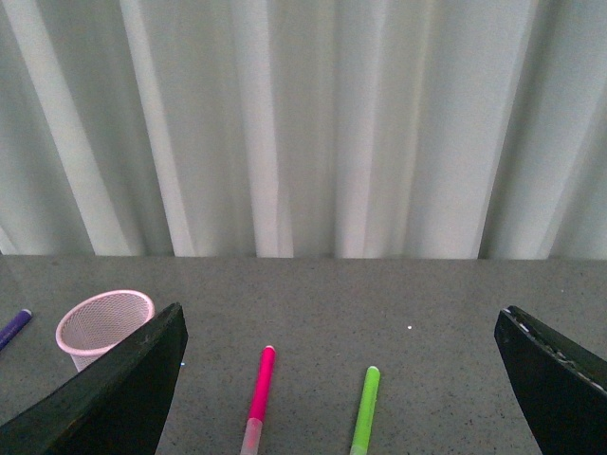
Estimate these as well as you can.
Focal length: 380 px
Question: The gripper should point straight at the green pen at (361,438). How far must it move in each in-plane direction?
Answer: 4.7 cm right, then 27.9 cm down

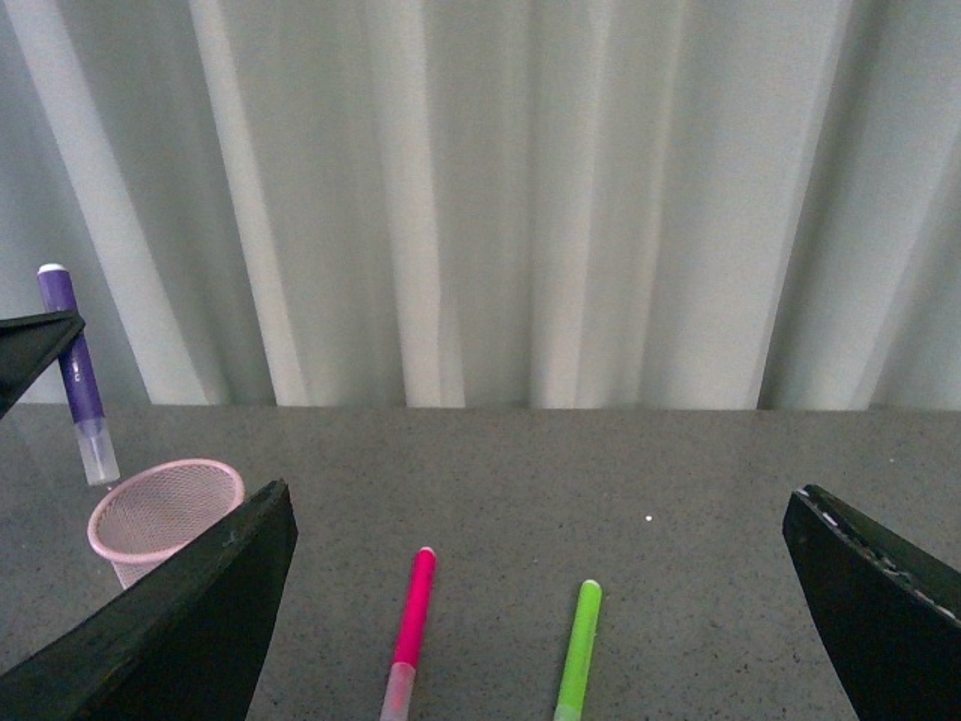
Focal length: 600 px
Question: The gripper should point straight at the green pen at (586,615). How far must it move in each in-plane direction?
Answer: 6.3 cm right, then 27.7 cm down

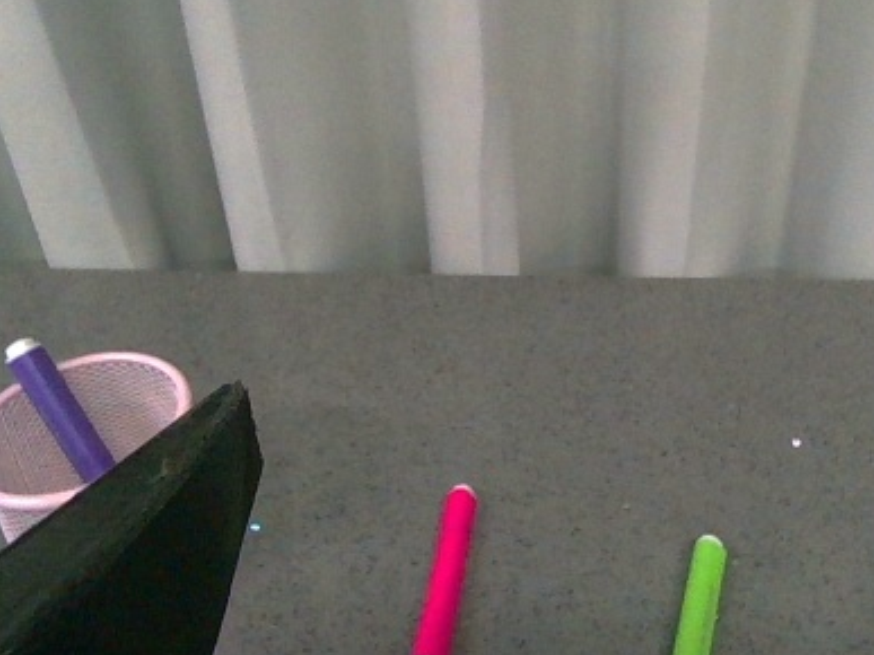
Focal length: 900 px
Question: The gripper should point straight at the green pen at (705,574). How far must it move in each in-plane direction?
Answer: 6.8 cm right, then 27.8 cm down

